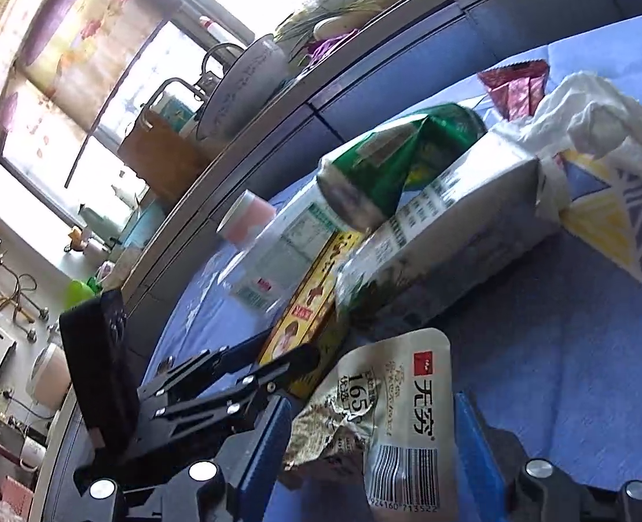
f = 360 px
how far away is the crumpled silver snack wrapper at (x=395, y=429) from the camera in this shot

Estimated at 12.5 cm.

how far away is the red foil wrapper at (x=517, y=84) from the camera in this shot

Estimated at 18.7 cm.

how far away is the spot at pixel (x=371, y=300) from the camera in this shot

Estimated at 18.2 cm.

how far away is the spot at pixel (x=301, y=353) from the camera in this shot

Estimated at 22.5 cm.

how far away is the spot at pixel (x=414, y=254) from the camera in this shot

Estimated at 16.8 cm.

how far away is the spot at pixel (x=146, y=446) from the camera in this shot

Estimated at 16.2 cm.

